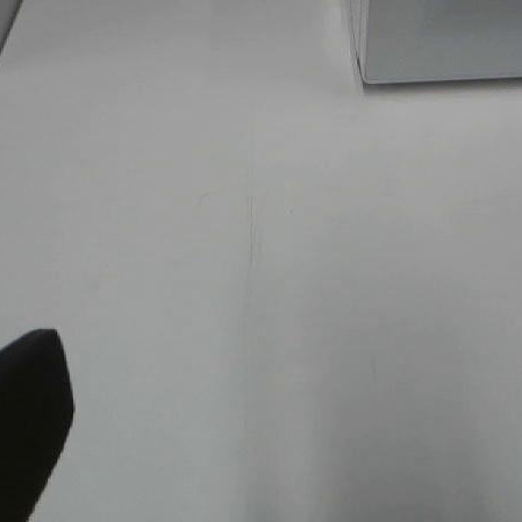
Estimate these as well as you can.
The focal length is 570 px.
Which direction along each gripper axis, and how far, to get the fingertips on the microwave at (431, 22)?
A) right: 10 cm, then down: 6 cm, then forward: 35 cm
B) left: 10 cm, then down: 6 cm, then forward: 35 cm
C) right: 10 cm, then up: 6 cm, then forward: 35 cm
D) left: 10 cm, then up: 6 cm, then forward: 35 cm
C
